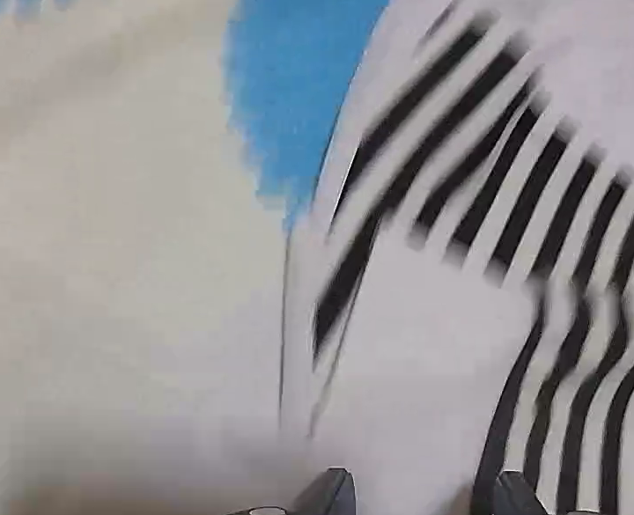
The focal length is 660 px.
Find the depth of point (x=158, y=128). Use cm. Return JSON.
Answer:
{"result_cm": 21.9}
how far away is point (x=566, y=169) from the camera in this shot
Use cm. Return JSON.
Answer:
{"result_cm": 23.9}
Point (x=328, y=119) or point (x=99, y=414), farther from camera? Return JSON.
Answer:
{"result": "point (x=328, y=119)"}
Of point (x=331, y=285) and point (x=315, y=49), which is a longer way from the camera? Return JSON.
Answer:
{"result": "point (x=315, y=49)"}
Determine whether point (x=3, y=50) is located at a distance greater than 9.5 centimeters from the camera. Return JSON.
Answer:
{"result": true}
Distance of point (x=328, y=119) relative to point (x=315, y=49), in cm? Return JSON.
Answer:
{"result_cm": 3.1}
